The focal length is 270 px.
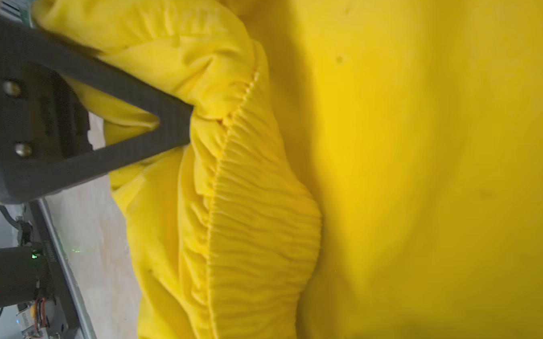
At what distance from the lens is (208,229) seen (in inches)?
3.47

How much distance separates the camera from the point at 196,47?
10.2 centimetres

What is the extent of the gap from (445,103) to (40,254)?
1.373 ft

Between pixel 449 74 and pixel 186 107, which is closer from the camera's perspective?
pixel 449 74

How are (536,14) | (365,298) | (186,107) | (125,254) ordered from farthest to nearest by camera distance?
(125,254), (186,107), (365,298), (536,14)

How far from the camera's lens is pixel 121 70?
117 mm

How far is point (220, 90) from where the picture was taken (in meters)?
0.100

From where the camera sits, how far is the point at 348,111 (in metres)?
0.099

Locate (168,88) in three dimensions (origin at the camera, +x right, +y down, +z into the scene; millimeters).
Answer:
(-41, -29, 115)

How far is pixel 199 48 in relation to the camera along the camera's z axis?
0.335 ft

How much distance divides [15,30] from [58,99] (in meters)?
0.026

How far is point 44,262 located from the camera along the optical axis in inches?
12.37

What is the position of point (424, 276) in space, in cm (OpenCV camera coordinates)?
(5.2, 3.4, 8.6)

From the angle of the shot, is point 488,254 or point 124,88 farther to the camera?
point 124,88

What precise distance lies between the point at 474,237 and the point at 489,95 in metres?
0.038

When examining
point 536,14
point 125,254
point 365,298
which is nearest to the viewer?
point 536,14

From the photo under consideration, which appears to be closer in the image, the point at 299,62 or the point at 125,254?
the point at 299,62

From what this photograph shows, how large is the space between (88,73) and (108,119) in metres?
0.020

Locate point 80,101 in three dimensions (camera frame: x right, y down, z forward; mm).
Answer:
(-85, -27, 129)

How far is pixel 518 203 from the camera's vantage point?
2.82 inches

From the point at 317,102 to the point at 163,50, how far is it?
5.9 cm

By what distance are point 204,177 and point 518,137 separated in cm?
9.4

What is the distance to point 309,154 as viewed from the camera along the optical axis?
10.9 cm
